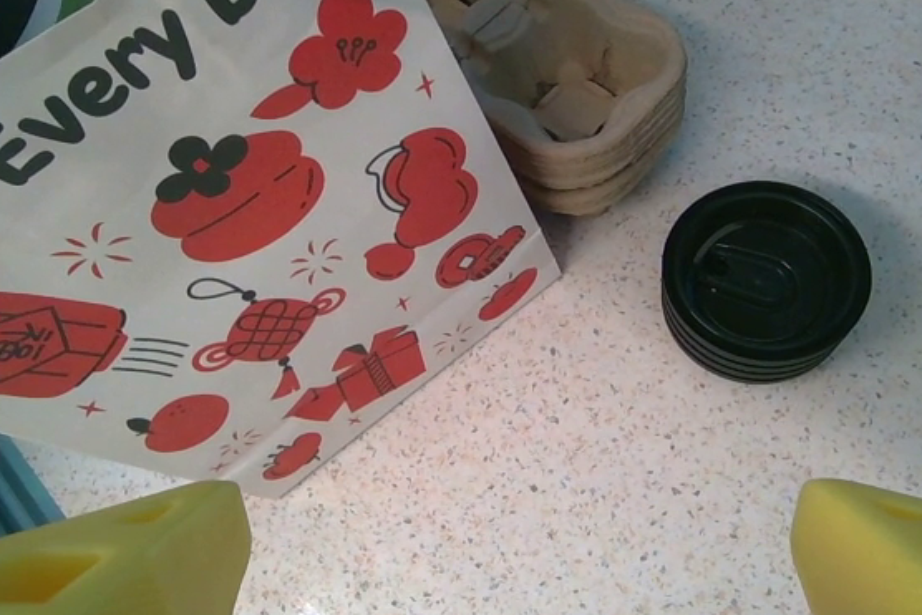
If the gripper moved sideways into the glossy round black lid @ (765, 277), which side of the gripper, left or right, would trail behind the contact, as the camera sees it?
left
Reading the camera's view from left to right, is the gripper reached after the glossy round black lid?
no
